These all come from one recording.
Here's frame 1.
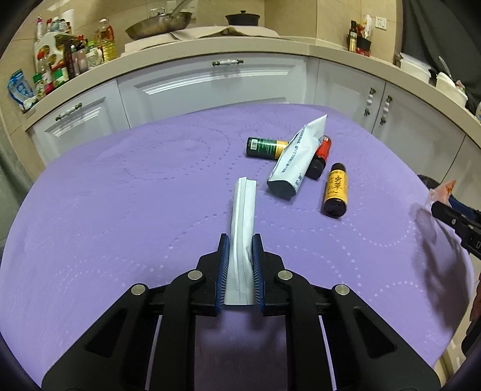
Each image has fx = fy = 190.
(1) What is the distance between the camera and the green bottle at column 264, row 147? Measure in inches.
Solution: Approx. 8.8 inches.
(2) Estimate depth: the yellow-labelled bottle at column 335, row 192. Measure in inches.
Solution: Approx. 6.4 inches.
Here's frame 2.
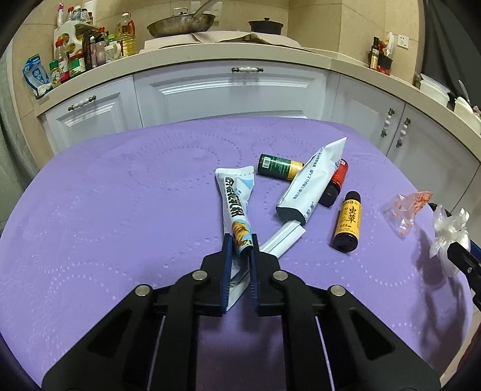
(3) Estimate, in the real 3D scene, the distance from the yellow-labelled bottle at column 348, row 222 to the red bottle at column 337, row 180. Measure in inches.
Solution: Approx. 2.4 inches.
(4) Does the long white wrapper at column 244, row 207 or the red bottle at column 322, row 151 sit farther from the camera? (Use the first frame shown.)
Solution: The red bottle.
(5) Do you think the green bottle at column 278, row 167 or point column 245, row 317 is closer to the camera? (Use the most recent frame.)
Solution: Point column 245, row 317.
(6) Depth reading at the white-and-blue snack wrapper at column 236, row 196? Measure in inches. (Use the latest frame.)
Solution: Approx. 6.1 inches.
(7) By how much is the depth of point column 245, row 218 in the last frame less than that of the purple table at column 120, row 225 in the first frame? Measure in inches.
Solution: 1.1 inches.
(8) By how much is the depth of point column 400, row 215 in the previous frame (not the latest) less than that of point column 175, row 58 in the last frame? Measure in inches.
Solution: 11.0 inches.
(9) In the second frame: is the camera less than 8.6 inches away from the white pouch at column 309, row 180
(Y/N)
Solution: Y.
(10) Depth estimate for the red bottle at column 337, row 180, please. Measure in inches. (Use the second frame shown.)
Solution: Approx. 7.4 inches.
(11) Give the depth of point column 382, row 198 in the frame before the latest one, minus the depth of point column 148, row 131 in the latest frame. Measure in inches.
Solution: -5.4 inches.
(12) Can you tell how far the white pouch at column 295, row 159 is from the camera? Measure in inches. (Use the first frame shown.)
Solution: Approx. 7.1 inches.
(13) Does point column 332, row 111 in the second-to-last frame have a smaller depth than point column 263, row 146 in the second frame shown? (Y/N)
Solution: N.
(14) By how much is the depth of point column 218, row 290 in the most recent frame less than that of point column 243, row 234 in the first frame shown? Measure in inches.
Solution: 2.2 inches.
